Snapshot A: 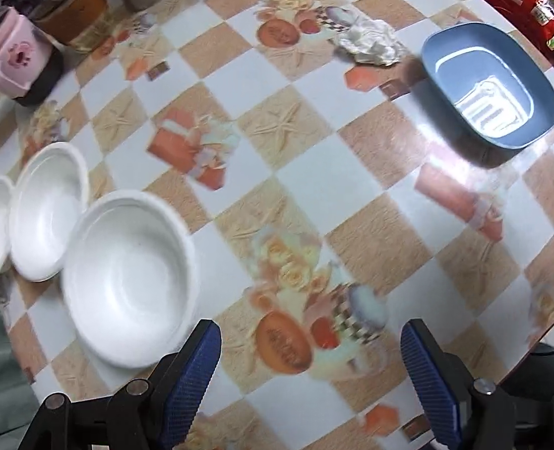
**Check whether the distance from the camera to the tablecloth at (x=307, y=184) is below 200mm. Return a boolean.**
False

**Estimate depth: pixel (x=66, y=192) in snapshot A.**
282mm.

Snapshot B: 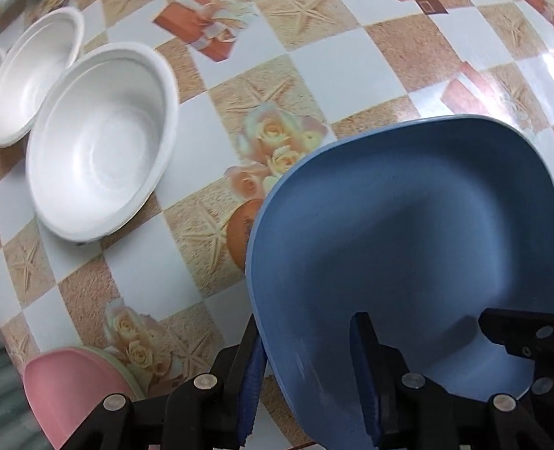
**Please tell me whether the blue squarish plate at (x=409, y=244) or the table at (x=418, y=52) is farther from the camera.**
The table.

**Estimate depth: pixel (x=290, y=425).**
185mm.

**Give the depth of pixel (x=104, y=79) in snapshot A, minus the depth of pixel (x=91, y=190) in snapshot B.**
107mm.

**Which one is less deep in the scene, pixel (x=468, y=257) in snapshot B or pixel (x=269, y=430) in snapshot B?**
Pixel (x=468, y=257) in snapshot B.

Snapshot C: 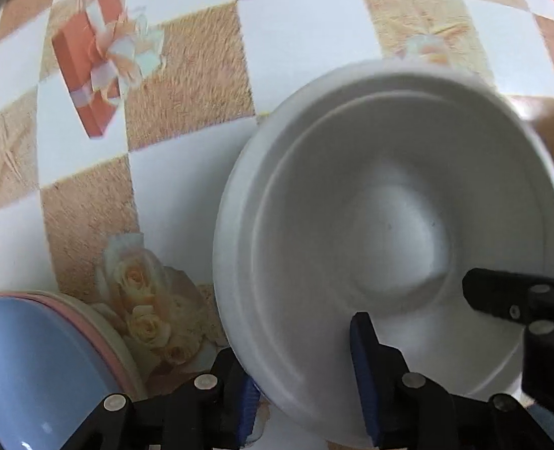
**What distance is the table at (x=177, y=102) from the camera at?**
133mm.

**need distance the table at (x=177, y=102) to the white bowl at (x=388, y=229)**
112mm.

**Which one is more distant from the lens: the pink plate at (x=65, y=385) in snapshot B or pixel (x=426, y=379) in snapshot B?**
The pink plate at (x=65, y=385) in snapshot B.

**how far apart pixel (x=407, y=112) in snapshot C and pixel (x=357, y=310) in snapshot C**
82mm.

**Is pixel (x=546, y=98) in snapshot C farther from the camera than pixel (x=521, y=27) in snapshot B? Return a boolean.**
False

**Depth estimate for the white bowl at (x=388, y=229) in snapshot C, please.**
125mm.

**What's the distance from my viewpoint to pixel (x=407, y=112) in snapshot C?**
99mm.

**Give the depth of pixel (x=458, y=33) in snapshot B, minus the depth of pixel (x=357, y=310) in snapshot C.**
63mm.

